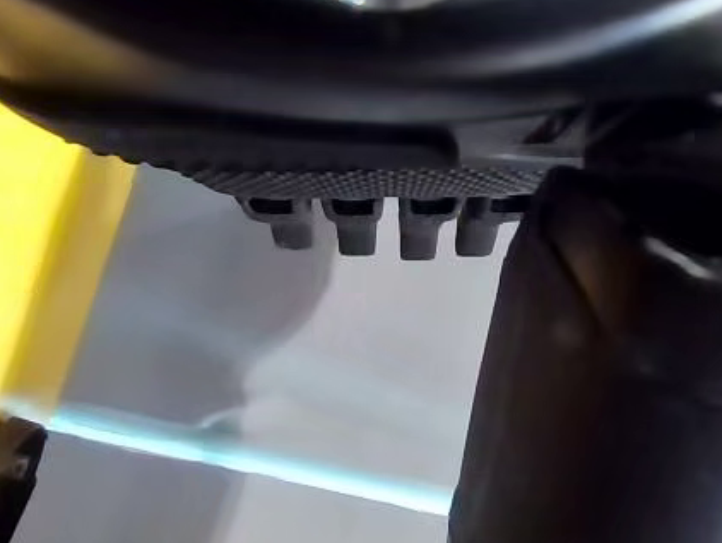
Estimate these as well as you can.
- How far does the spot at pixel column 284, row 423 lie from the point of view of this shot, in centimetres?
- 56.0 cm
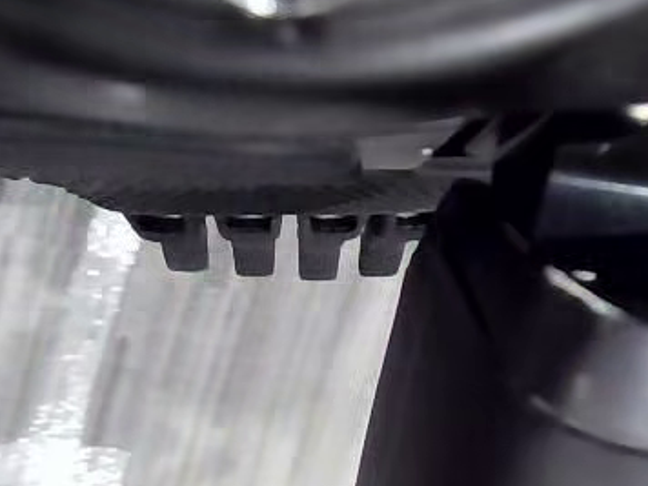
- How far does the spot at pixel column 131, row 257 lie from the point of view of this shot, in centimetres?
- 60.6 cm
